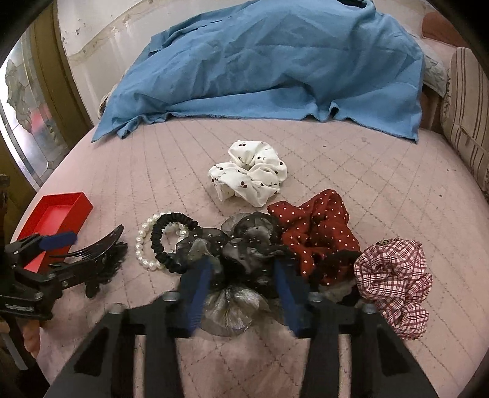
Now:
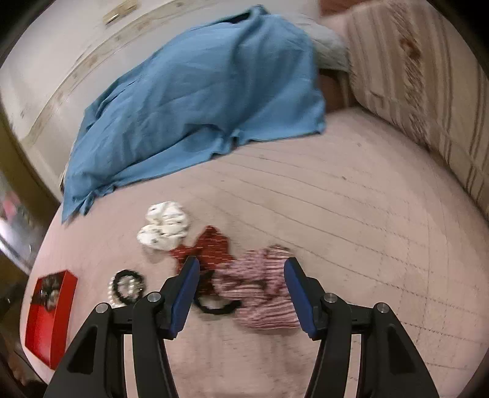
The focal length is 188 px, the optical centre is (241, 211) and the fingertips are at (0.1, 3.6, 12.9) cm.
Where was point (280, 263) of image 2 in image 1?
[423, 263]
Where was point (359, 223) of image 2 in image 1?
[451, 245]
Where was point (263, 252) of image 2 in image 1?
[411, 246]
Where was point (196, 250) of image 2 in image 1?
[313, 217]
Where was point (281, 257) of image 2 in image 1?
[422, 257]
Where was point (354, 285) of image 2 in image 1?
[446, 305]
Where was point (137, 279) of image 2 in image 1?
[192, 232]
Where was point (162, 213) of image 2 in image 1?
[255, 153]
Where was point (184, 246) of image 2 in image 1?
[289, 204]
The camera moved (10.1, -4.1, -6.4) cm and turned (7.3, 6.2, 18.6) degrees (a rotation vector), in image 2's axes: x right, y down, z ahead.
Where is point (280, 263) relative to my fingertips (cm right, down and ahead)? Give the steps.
In image 1: (423, 263)
Lens distortion: too large to triangulate
Estimated depth ≈ 16.5 cm
Right of the camera ≈ 3.6 cm
Down from the camera ≈ 4.8 cm
From the fingertips = (right, down, depth) − fingertips = (3.6, 4.8, 16.5) − (0.1, 3.6, 12.9) = (3.5, 1.2, 3.6) cm
Between the fingers? no
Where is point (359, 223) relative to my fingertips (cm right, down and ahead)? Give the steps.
In image 1: (451, 245)
Lens distortion: too large to triangulate
Estimated depth ≈ 20.3 cm
Right of the camera ≈ 14.9 cm
Down from the camera ≈ 1.5 cm
From the fingertips = (right, down, depth) − fingertips = (14.9, 1.5, 20.3) − (0.1, 3.6, 12.9) = (14.8, -2.1, 7.4) cm
Between the fingers? no
